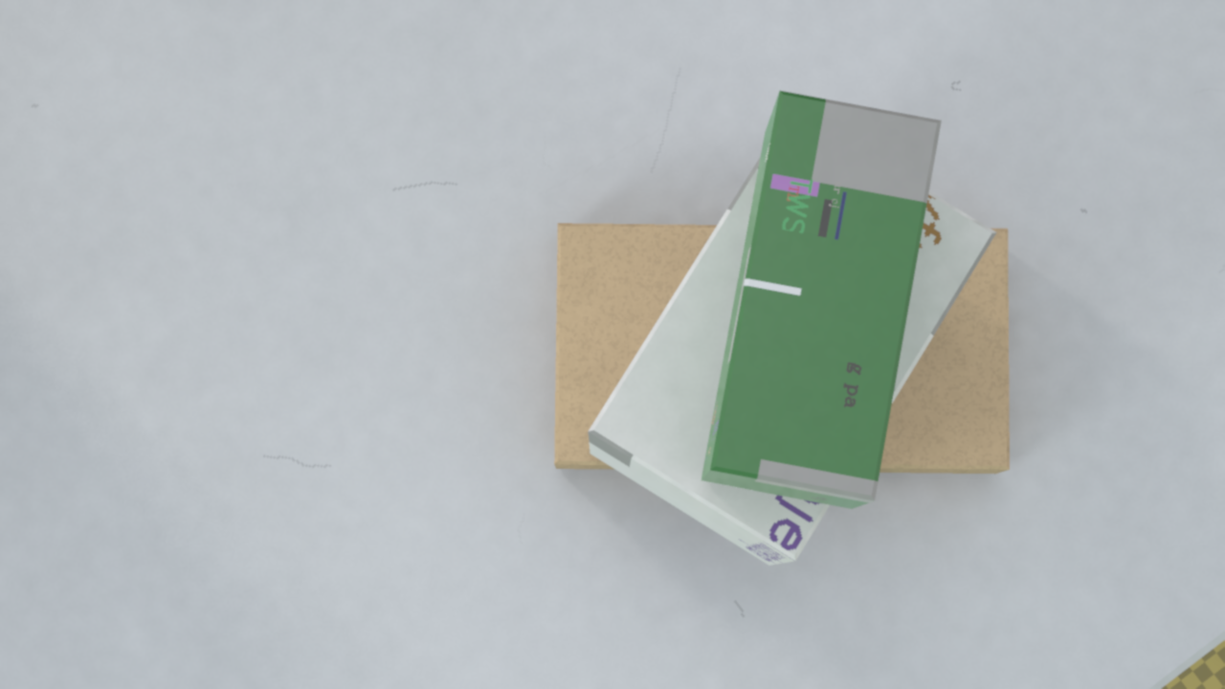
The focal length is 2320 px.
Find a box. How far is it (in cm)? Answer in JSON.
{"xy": [821, 301], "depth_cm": 41.1}
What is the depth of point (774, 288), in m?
0.411
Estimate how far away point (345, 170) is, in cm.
54.8
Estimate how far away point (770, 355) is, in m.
0.410
